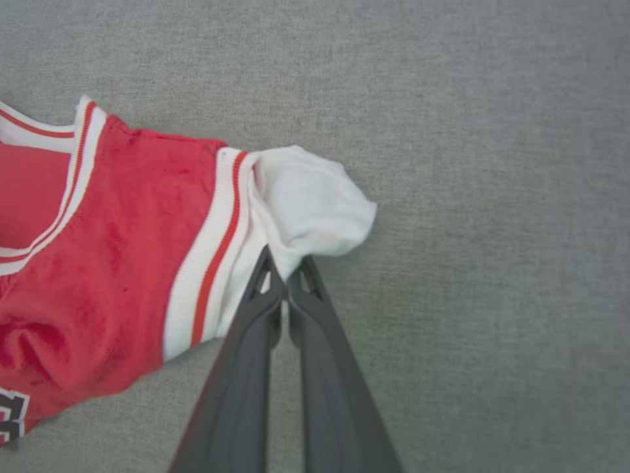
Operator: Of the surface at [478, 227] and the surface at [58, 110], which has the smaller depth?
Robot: The surface at [478, 227].
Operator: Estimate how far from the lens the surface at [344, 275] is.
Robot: 5.9 inches.
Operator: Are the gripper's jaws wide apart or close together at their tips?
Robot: The tips of the gripper's jaws are close together.
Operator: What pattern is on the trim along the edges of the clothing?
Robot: Stripes
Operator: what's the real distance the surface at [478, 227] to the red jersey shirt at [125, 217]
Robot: 5.9 inches.
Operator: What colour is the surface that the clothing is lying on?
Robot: Grey
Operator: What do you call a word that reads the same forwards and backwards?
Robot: A word that reads the same forwards and backwards is called a palindrome.
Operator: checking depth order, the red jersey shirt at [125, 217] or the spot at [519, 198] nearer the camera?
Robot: The red jersey shirt.
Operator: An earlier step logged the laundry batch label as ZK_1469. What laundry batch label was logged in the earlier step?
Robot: The laundry batch label logged was ZK_1469.
